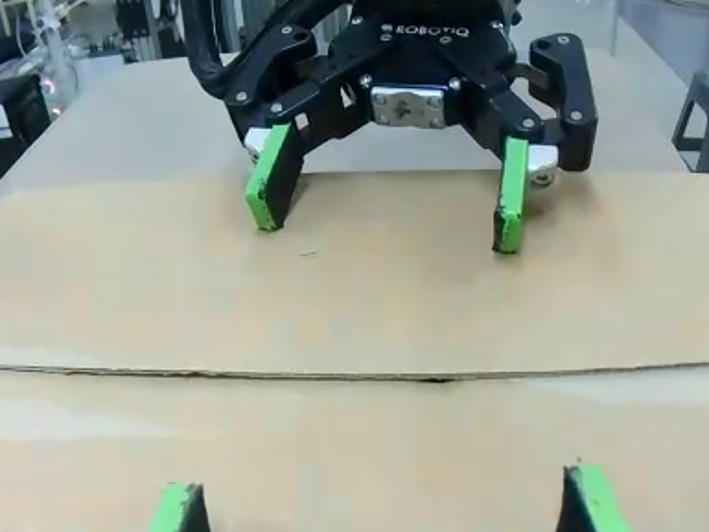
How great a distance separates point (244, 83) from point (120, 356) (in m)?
0.13

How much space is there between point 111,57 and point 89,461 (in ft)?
7.12

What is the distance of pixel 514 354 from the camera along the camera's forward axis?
7.82 inches

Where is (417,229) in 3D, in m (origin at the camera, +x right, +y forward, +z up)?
(0.024, 0.254, 0.014)

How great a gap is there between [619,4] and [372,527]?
1.40 m

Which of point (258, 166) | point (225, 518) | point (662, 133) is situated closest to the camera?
point (225, 518)

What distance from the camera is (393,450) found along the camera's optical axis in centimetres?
17.1

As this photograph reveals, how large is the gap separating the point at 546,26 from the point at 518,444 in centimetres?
338.7

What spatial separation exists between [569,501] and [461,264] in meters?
0.12

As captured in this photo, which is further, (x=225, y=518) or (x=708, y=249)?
(x=708, y=249)

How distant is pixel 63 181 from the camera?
20.81 inches

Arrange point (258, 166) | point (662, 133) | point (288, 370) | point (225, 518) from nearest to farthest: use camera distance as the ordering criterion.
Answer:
point (225, 518) < point (288, 370) < point (258, 166) < point (662, 133)

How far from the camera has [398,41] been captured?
0.27m

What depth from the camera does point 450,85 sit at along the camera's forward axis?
260mm

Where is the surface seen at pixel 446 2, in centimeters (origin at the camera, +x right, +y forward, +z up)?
(3.8, 26.3, 11.1)

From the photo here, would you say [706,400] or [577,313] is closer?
[706,400]

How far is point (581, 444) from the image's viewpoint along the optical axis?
0.17 meters

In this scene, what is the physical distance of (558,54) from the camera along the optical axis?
255 mm

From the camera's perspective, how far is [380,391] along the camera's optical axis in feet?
0.63

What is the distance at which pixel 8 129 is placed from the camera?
5.878ft

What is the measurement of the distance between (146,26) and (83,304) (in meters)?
1.94

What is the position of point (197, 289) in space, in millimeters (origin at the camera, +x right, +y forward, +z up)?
(-56, 234, -8)
